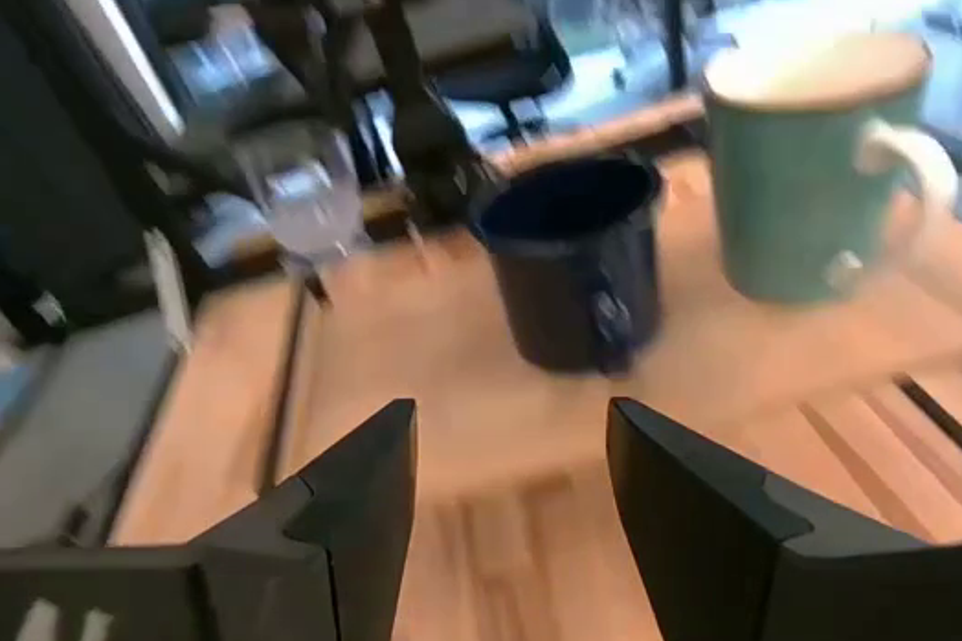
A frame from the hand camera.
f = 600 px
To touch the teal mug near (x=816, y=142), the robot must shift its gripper 14.6 cm to the right, 3.8 cm up and 17.6 cm forward.
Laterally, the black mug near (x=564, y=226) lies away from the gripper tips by 5.1 cm to the right.
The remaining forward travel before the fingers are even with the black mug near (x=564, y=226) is 25.8 cm.
